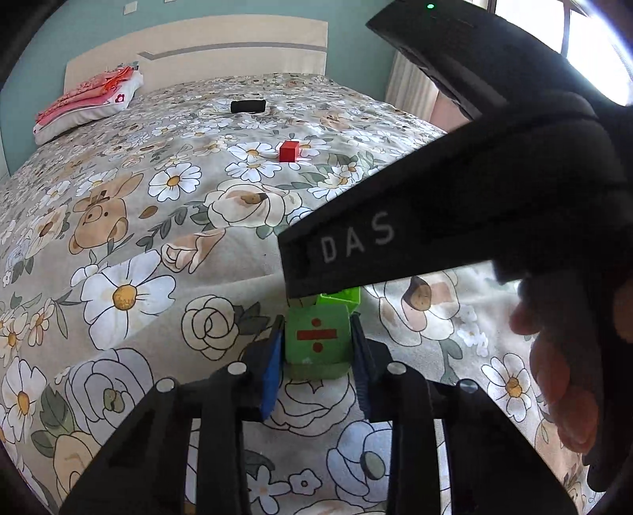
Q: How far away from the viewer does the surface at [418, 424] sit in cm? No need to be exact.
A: 5
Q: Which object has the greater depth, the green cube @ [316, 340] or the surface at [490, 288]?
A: surface at [490, 288]
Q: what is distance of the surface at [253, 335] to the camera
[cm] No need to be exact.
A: 13
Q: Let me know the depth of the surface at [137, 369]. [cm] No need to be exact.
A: 10
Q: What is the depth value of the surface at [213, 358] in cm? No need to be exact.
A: 11
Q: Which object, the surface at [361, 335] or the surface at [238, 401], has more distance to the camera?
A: surface at [361, 335]
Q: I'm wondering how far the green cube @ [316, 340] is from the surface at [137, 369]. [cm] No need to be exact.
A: 10
